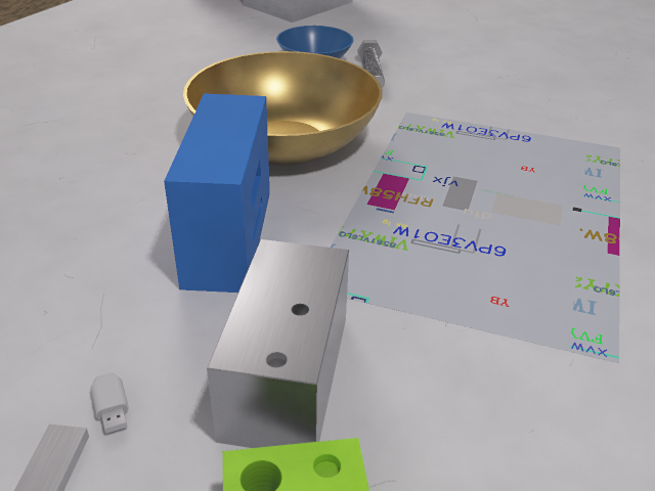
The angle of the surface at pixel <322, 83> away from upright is 35 deg.
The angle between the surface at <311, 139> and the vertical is 20 deg.
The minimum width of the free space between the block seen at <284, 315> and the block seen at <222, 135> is 2.0 cm.
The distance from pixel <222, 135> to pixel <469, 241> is 20.5 cm.
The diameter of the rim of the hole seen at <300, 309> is 1.0 cm.
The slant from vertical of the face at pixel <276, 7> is 0 deg.
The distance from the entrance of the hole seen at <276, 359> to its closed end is 0.5 cm.
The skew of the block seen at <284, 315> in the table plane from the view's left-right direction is 80 deg.
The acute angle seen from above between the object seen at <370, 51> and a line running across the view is 87 deg.
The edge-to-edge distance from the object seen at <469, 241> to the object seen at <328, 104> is 3.1 cm.
